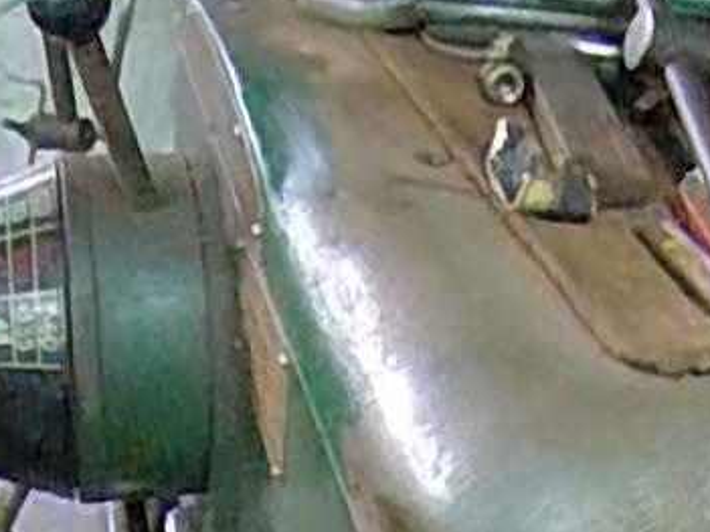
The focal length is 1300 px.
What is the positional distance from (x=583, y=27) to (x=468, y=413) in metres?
0.322

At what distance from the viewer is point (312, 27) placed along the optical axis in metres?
0.601

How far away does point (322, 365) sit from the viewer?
405mm

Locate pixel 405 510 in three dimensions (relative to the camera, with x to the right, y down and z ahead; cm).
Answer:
(1.3, 6.2, 32.6)

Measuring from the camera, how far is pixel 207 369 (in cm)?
56.8

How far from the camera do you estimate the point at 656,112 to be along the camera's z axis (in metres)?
0.518

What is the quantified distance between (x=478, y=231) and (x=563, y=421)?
0.102 metres

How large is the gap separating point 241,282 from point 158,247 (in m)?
0.075

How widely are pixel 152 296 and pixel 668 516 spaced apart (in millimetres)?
308

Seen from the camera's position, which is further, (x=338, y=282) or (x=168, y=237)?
(x=168, y=237)

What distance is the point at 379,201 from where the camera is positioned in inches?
17.21

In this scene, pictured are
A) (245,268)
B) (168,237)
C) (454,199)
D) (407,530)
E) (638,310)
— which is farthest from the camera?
(168,237)

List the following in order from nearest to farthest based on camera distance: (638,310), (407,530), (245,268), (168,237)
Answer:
(407,530) → (638,310) → (245,268) → (168,237)

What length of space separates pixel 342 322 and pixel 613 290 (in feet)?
0.274

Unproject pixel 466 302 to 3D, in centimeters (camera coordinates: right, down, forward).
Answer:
(3.2, 1.0, 37.5)

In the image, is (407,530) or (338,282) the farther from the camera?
(338,282)

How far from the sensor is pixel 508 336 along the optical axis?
35.7 cm

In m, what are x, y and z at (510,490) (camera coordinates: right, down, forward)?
(0.037, 0.054, 0.308)

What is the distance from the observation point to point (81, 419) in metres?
0.584

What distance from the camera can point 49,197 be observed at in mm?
584

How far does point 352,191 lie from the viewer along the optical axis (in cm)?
44.6

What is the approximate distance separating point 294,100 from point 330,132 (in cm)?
3.8

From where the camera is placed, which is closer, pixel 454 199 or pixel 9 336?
pixel 454 199
